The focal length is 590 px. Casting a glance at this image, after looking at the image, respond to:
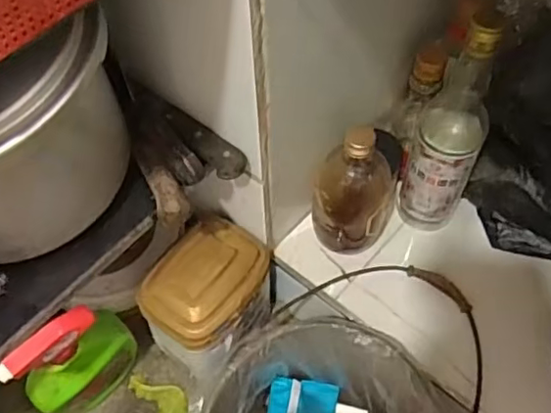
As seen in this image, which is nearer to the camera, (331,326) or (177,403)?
(331,326)

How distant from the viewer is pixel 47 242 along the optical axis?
514 millimetres

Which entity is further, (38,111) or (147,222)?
(147,222)

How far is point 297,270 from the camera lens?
70.7 centimetres

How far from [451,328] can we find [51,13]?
1.719 feet

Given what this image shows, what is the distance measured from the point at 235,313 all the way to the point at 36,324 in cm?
21.4

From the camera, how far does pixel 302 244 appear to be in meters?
0.718

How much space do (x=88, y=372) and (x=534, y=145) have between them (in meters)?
0.544

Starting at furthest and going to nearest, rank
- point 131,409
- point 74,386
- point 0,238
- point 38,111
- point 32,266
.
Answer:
point 131,409 > point 74,386 > point 32,266 > point 0,238 > point 38,111

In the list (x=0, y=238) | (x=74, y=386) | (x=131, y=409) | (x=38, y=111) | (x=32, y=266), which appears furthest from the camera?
(x=131, y=409)

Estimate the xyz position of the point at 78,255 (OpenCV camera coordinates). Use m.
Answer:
(-0.186, 0.047, 0.550)

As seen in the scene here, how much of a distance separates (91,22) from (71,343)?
29.9 centimetres

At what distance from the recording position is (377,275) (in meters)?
0.697

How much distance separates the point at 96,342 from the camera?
609mm

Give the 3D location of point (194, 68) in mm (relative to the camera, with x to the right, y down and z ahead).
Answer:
(-74, -127, 536)

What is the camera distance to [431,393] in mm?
582

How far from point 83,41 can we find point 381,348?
41.2cm

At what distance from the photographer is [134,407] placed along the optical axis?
0.733m

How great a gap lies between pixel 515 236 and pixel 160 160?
0.421 m

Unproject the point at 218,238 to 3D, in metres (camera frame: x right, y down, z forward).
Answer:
(-0.065, 0.036, 0.673)

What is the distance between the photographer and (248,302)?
66.1 cm

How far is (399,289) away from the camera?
68.5 cm

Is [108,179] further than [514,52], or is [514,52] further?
[514,52]
